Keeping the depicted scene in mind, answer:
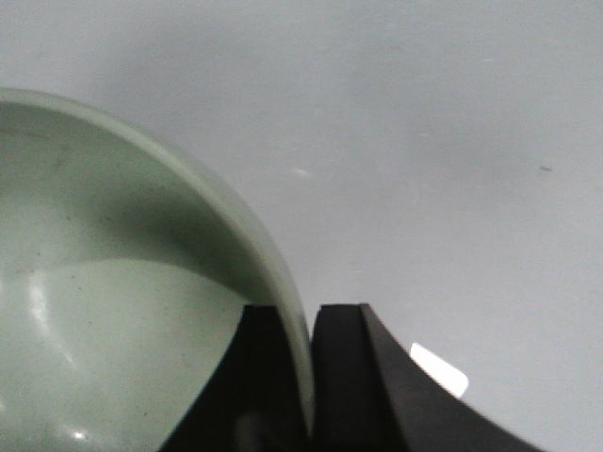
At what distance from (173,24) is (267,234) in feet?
0.37

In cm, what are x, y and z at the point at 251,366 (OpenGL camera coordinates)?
(-0.9, -2.9, -8.9)

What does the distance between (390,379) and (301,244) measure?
0.469ft

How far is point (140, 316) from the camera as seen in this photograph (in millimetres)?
162

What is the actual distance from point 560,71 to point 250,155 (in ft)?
0.47

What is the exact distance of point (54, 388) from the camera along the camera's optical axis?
15.7 cm

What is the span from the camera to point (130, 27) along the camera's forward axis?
23.6cm

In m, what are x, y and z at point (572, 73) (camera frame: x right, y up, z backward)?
(0.117, 0.060, -0.200)

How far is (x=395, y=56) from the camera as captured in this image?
8.38 inches

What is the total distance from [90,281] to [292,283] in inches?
3.60

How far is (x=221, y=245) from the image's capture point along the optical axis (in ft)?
0.52

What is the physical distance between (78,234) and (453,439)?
138 mm

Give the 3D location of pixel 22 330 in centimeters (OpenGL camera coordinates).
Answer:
(-9.4, -3.9, -15.9)

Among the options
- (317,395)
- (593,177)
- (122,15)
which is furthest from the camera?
(122,15)

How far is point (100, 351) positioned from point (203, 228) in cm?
5.5

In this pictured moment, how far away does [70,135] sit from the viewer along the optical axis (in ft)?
0.48

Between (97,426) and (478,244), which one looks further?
(478,244)

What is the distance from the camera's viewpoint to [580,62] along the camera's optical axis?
0.20 m

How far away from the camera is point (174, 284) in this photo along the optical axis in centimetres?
16.2

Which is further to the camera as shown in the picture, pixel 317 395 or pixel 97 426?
pixel 97 426

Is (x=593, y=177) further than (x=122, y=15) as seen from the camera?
No

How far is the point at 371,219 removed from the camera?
0.22 metres

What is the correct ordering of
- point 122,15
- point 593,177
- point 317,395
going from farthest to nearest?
point 122,15 → point 593,177 → point 317,395
